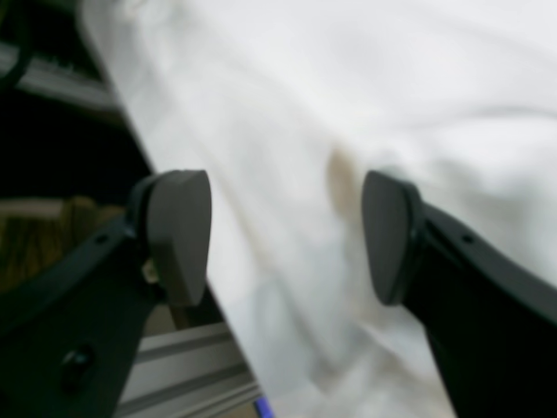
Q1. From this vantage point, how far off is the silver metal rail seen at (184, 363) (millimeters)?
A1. 246 mm from the camera.

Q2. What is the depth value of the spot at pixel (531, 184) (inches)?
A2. 4.7 in.

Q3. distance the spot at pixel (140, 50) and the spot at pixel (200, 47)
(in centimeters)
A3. About 12.5 cm, straight-line.

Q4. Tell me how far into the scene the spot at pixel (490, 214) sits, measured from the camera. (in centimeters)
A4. About 12.8 cm.

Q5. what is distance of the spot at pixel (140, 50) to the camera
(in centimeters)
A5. Close to 36.2 cm.

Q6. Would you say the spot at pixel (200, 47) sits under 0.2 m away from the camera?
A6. No

